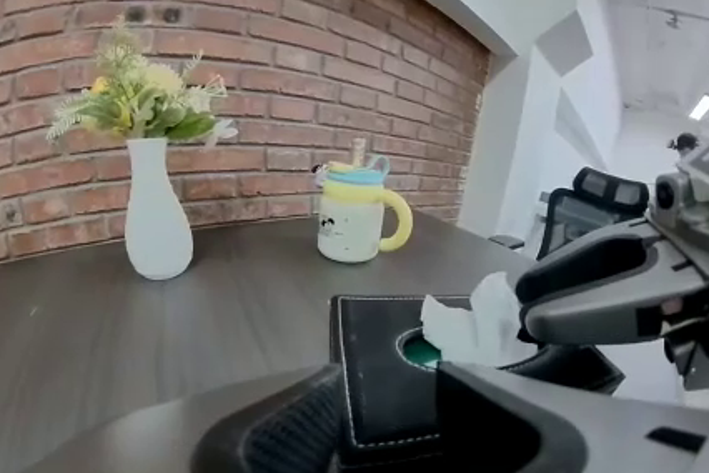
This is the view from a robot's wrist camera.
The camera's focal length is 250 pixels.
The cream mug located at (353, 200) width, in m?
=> ~0.154 m
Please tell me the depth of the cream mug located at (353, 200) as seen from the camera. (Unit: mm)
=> ~409 mm
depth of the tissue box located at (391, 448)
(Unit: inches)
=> ~3.6 in
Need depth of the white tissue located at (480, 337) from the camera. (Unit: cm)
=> ~16.0 cm
